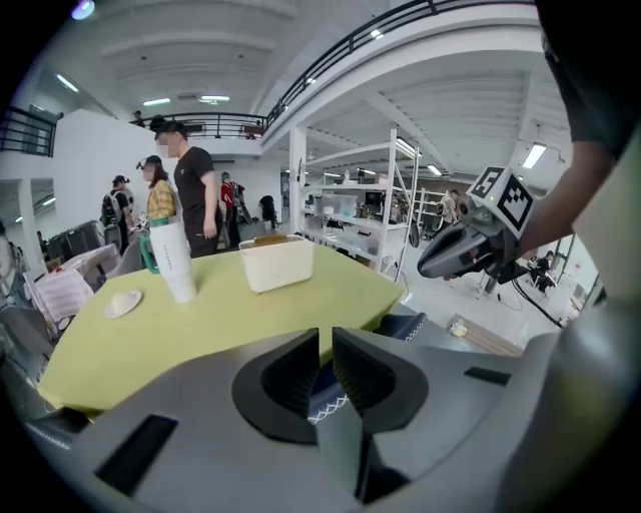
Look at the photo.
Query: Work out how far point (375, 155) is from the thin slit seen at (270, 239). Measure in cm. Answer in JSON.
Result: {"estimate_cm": 188.2}
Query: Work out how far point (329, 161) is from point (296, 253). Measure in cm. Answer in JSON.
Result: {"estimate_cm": 232.6}
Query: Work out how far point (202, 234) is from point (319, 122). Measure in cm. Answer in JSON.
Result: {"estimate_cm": 335.0}
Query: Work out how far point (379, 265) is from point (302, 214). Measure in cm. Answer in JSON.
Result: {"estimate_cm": 202.3}
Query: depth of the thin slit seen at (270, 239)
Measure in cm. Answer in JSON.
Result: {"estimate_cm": 48.3}
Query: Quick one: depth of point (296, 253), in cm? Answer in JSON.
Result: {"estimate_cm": 43.7}
